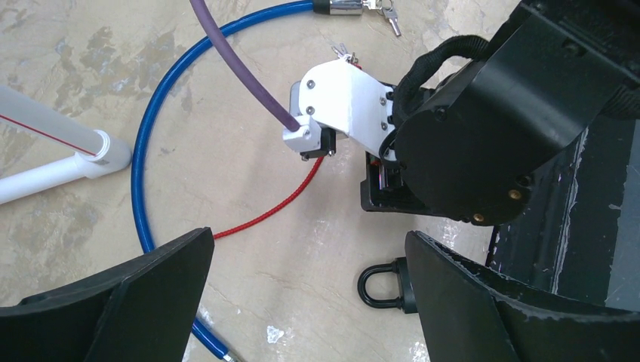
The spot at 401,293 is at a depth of 0.306 m.
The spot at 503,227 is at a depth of 0.335 m.
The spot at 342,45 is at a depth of 0.393 m.
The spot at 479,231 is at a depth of 0.337 m.
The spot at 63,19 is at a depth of 0.416 m.
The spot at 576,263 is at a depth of 0.320 m.
